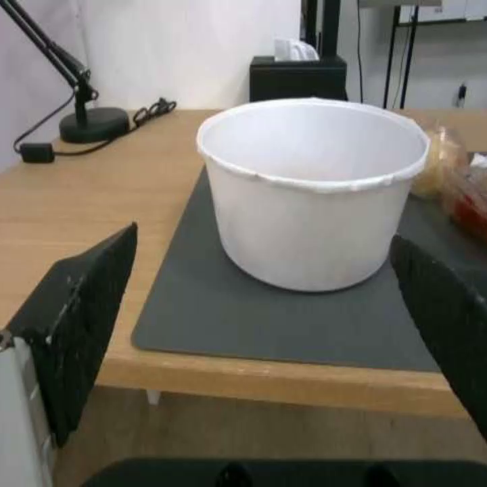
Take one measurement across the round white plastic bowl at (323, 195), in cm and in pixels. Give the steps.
True span ≈ 17.2 cm
Edges: (209, 184), (405, 204)
Span in pixels = √((405 - 209)² + (204 - 184)²) = 197 px
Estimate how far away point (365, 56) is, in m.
2.75
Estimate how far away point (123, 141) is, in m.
0.66
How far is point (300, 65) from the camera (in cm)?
67.1
